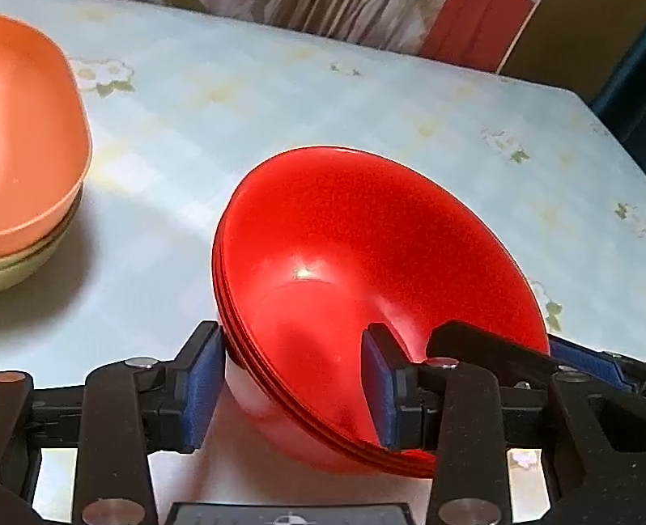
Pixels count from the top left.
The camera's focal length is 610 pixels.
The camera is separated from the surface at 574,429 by 8.0 centimetres.
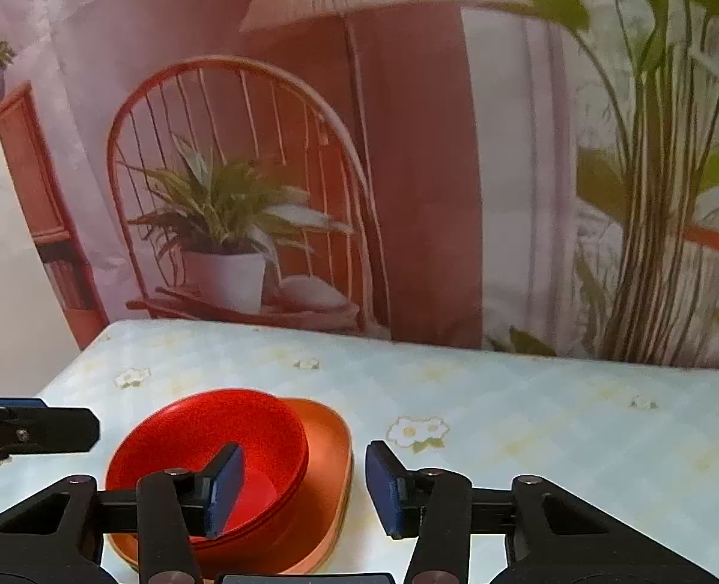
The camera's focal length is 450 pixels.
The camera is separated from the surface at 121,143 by 53.9 centimetres.
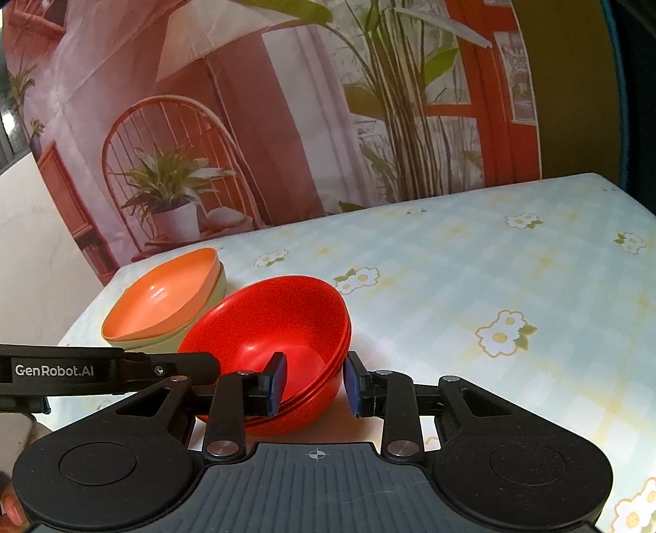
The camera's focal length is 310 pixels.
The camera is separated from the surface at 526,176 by 38.1 centimetres.
